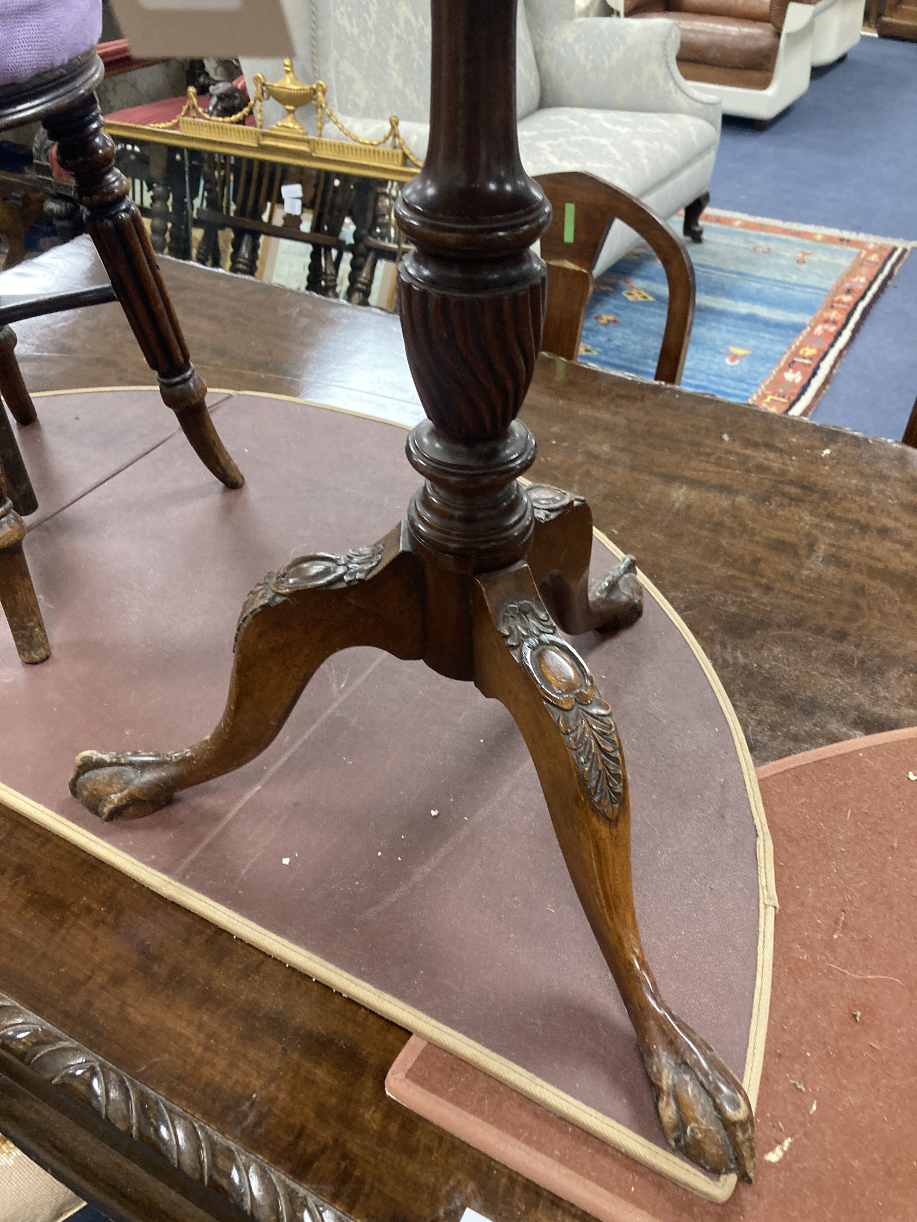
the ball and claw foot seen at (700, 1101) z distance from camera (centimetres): 60.3
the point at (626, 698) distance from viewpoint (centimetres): 80.2
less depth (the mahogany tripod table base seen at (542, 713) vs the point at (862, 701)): mahogany tripod table base seen at (542, 713)
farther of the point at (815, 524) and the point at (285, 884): point at (815, 524)
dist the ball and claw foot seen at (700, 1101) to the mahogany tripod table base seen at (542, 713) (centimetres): 17.5
